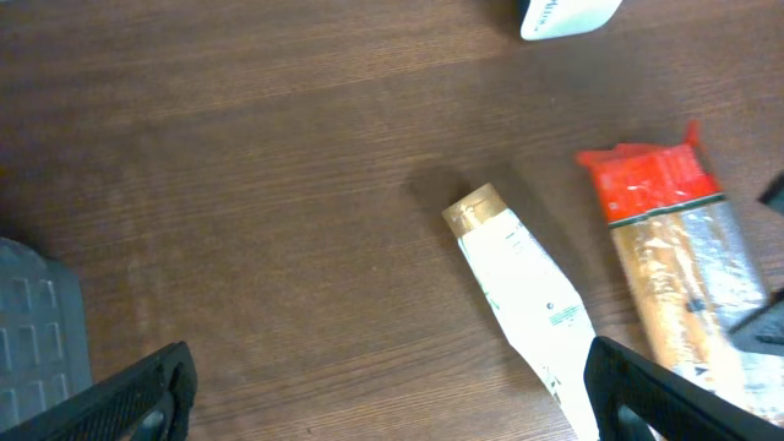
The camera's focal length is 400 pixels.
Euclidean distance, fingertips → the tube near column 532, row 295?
approx 0.238 m

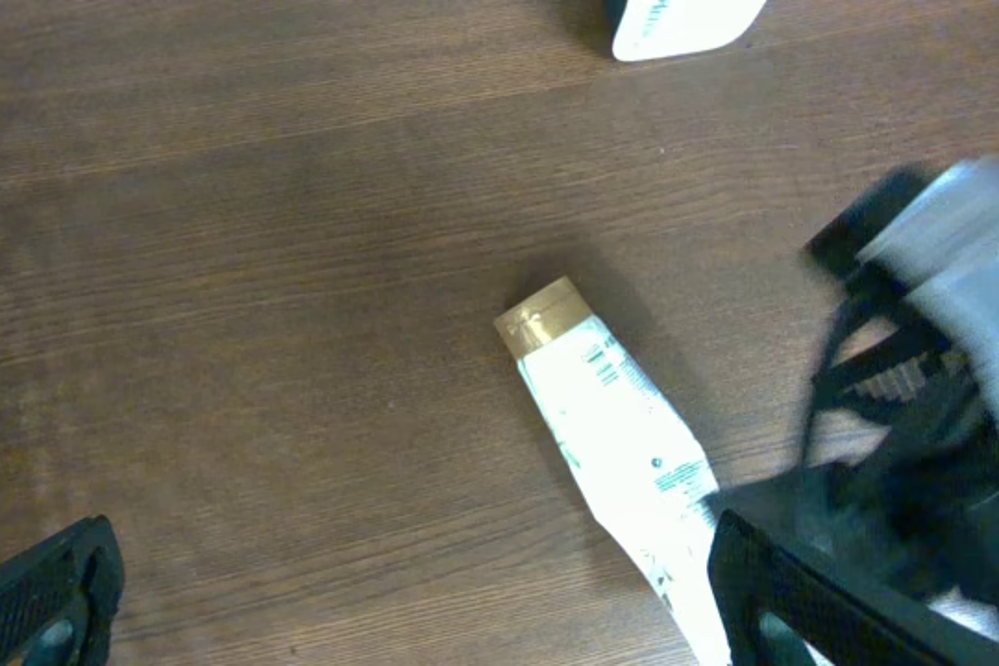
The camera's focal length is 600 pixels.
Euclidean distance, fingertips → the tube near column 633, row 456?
approx 0.239 m

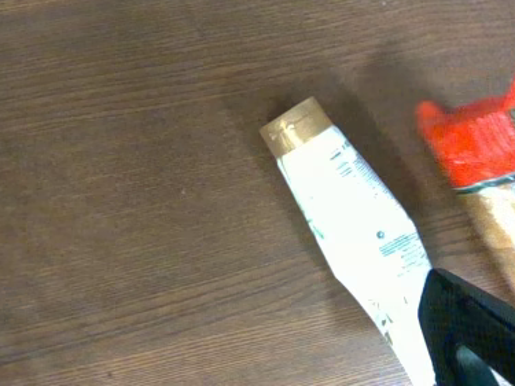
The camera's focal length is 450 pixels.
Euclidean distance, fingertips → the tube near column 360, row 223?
approx 0.238 m

